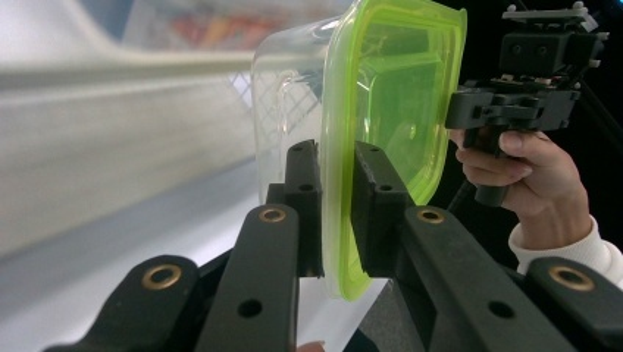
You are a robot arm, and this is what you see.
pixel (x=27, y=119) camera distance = 11.4 inches
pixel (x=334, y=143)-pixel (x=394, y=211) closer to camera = pixel (x=394, y=211)
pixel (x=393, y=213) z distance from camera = 3.3 inches
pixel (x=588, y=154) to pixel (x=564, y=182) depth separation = 30.0 inches
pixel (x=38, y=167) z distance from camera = 10.9 inches
